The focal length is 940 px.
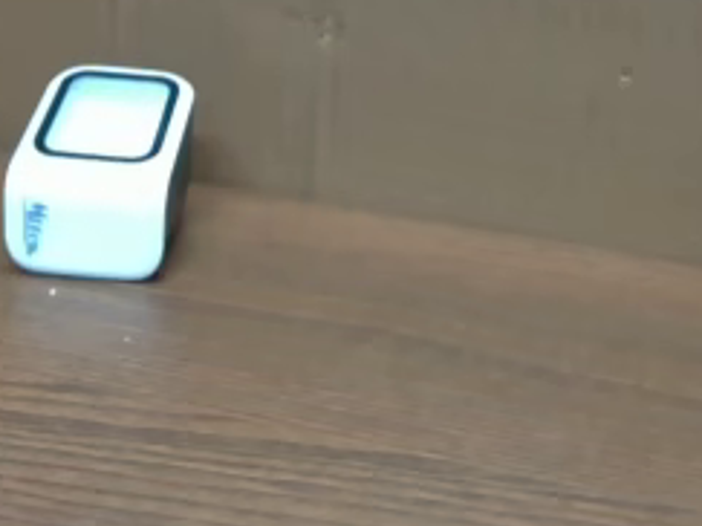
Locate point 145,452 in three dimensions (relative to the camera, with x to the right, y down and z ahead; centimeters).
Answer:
(-8.6, 7.9, 39.6)

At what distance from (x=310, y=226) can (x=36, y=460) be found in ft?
0.880

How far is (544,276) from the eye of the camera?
56.9cm

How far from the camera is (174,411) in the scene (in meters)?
0.422

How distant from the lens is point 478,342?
49.3cm

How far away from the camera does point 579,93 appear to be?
0.576 metres

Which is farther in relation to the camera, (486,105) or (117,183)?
(486,105)

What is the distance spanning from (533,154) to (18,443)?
0.358 metres

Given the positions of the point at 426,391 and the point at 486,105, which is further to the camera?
the point at 486,105

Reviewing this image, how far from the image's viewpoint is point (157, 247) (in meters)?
0.515

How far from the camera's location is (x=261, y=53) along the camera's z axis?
0.618 meters

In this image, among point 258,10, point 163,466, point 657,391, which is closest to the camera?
point 163,466

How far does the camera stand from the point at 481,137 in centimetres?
60.3

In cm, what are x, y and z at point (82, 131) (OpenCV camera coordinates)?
(-15.2, -7.5, 53.1)

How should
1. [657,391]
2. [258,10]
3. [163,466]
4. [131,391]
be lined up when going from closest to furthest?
[163,466] → [131,391] → [657,391] → [258,10]

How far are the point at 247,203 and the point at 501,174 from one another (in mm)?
171

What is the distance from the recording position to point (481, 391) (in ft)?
1.489

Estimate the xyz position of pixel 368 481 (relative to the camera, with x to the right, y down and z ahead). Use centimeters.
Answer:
(0.7, 9.0, 38.9)

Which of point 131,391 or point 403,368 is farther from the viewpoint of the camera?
point 403,368

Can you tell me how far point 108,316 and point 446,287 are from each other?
0.627 feet

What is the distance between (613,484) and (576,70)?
0.900ft

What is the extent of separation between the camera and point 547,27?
564mm

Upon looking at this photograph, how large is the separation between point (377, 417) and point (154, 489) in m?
0.107
